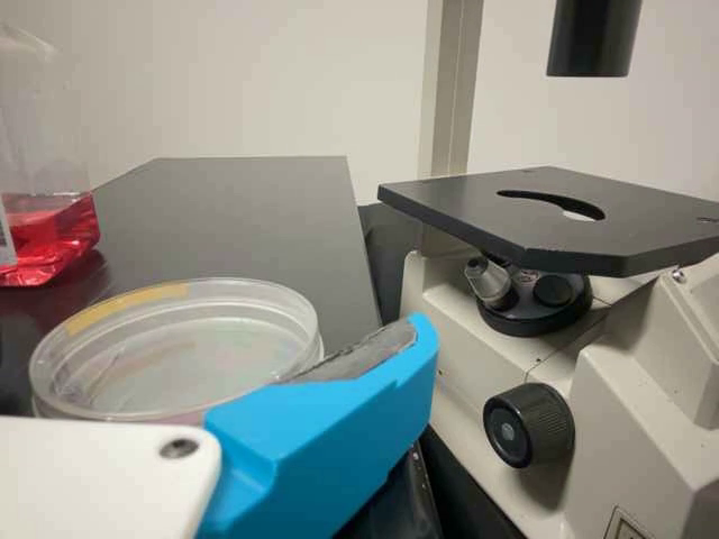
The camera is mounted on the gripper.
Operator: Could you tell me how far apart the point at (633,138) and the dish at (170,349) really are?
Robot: 108.9 centimetres
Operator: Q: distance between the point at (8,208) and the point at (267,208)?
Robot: 19.1 centimetres
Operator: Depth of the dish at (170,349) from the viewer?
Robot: 19.5 centimetres
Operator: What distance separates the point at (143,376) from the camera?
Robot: 17.9 centimetres
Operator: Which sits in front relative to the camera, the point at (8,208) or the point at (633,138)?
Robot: The point at (8,208)
